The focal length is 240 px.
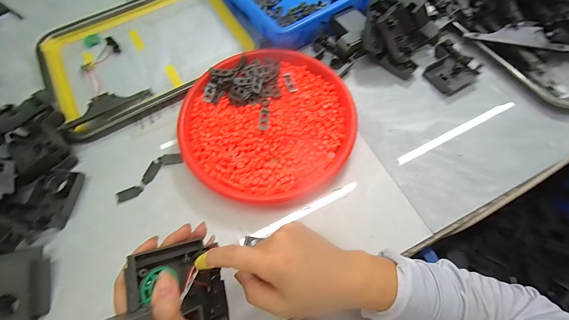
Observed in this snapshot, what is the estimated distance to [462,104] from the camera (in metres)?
0.394

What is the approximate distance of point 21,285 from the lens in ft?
0.894

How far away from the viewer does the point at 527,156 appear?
347mm

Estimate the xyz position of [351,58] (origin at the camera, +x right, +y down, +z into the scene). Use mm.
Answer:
(113, -171, 407)

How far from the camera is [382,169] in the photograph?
1.147ft

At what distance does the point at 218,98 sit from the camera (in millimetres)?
379

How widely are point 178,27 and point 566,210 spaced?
38.38 inches

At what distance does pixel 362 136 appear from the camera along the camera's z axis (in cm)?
37.2

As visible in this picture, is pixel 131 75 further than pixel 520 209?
No

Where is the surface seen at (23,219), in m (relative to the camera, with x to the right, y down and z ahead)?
(-0.357, 0.082, 0.331)

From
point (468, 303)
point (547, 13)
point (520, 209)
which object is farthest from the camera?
point (520, 209)

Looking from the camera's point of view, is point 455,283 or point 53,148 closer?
point 455,283

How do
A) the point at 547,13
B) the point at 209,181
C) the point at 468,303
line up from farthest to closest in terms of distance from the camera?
1. the point at 547,13
2. the point at 209,181
3. the point at 468,303

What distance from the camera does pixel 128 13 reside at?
49.0 centimetres

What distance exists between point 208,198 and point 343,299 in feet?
0.713

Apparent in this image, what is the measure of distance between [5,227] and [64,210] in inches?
2.07

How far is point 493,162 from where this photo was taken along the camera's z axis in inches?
13.75

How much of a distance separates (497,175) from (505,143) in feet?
0.197

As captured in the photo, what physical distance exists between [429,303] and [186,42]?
1.753ft

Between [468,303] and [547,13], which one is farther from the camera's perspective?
[547,13]

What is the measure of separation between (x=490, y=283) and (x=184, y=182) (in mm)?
377

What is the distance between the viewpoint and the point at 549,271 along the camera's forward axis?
55.6cm

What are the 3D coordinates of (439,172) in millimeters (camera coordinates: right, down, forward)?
(220, 18, 344)
